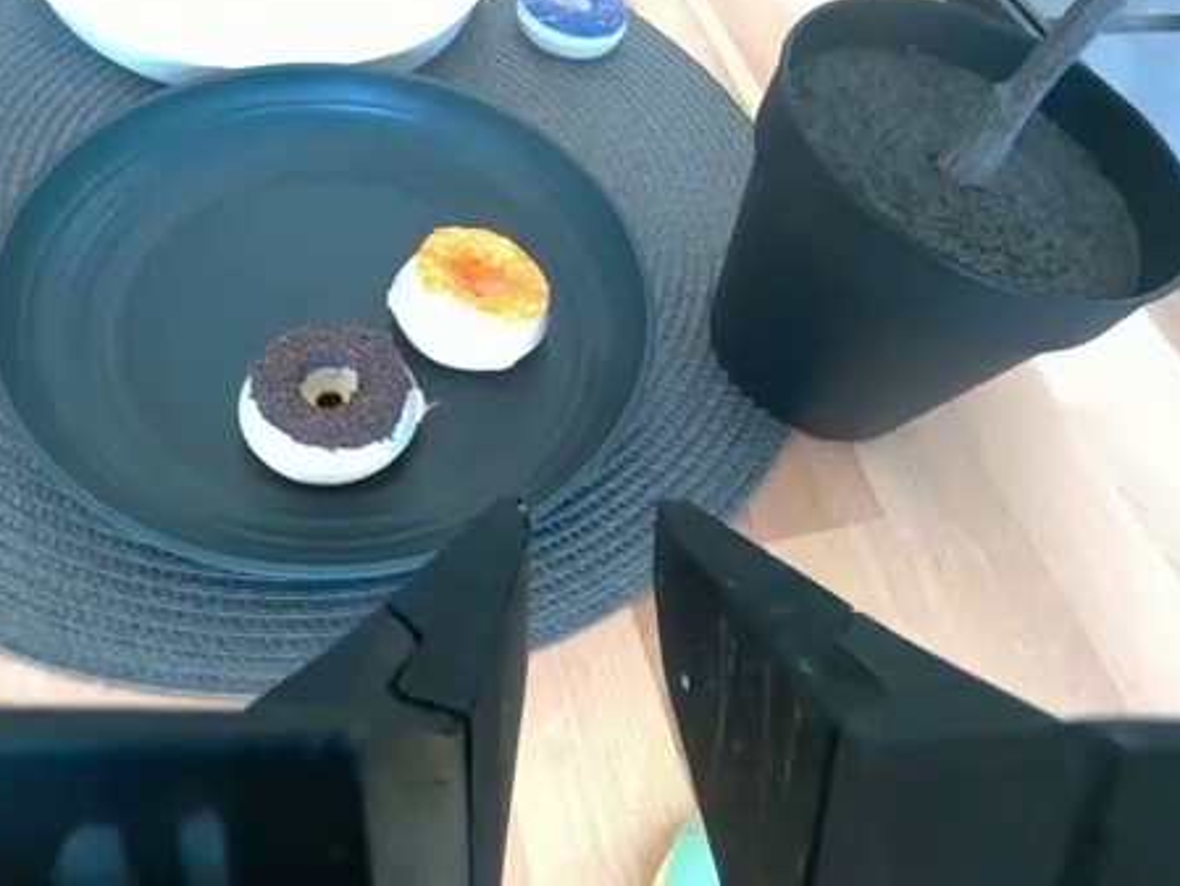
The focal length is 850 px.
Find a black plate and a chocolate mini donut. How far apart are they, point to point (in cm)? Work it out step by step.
Black plate: pixel (222, 227), depth ≈ 28.6 cm
Chocolate mini donut: pixel (335, 400), depth ≈ 24.5 cm
Offset across the image ≈ 7.6 cm
Depth offset = 28.6 - 24.5 = 4.1 cm
Distance = √(offset across the image² + depth offset²) = √(7.6² + 4.1²) = 8.6 cm
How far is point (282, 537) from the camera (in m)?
0.23
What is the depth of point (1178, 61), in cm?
238.3
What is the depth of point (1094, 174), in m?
0.25
